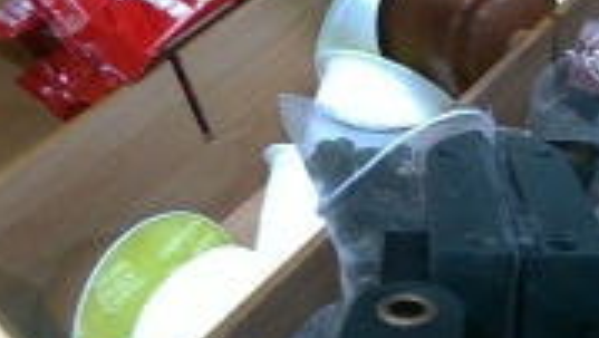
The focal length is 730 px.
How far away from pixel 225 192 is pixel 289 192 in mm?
45

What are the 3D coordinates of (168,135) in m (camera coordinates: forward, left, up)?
(0.203, 0.034, 0.009)

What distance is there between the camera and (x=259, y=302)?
0.470 feet

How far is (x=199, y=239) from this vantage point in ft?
0.610

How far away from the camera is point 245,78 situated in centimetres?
21.3

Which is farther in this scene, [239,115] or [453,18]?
[239,115]

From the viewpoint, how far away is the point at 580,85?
0.177m

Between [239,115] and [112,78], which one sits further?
[239,115]

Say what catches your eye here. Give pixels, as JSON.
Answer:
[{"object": "clear tea bag", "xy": [386, 182]}]

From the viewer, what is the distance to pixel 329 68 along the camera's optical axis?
21.5 centimetres

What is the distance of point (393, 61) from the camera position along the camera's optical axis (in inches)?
8.02

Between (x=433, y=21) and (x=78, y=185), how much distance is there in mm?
99

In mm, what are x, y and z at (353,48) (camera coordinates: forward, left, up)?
(216, -16, 36)

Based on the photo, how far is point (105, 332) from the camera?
0.565ft

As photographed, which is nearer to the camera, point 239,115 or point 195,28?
point 195,28

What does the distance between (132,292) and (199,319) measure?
2.3 centimetres

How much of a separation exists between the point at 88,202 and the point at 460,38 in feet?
0.339

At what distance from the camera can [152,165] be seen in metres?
0.204
